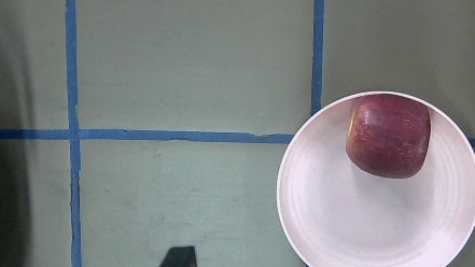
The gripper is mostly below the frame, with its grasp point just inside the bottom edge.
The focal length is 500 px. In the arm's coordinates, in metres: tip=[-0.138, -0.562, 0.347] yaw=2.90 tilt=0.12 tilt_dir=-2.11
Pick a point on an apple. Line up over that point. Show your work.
Apple: at (387, 141)
Spot straight below the gripper: (319, 145)
Gap right in the image ~ 0.055 m
Gap up in the image ~ 0.010 m
Image right, in the arm's axes = (cos(yaw), sin(yaw)) = (cos(2.90), sin(2.90)) = (-0.971, 0.239)
Image up, in the arm's axes = (-sin(yaw), cos(yaw)) = (-0.239, -0.971)
Move = gap right * image right + gap up * image up = 0.055 * (-0.971, 0.239) + 0.010 * (-0.239, -0.971) = (-0.056, 0.003) m
Target = tip + move = (-0.138, -0.562) + (-0.056, 0.003) = (-0.194, -0.559) m
Length of the move = sqrt((-0.056)**2 + 0.003**2) = 0.056 m
Already lined up (within 0.02 m)? 0.056 >= 0.02, so no
